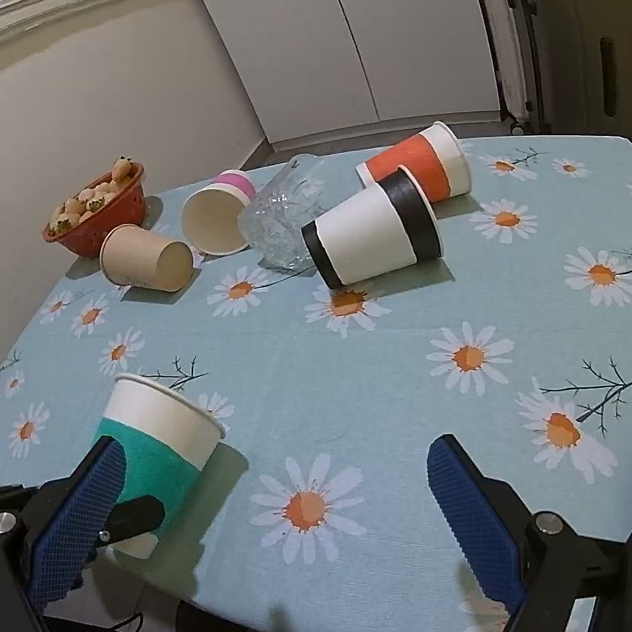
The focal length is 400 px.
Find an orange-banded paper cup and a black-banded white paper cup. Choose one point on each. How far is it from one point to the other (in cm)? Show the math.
Orange-banded paper cup: pixel (435, 158), depth ≈ 29.1 cm
Black-banded white paper cup: pixel (384, 229), depth ≈ 26.1 cm
Gap across the image ≈ 9.5 cm
Depth gap = 29.1 − 26.1 = 3.0 cm
Distance = √(gap across the image² + depth gap²) = √(9.5² + 3.0²) = 10.0 cm
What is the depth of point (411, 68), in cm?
119.8
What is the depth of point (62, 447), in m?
0.311
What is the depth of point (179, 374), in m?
0.317
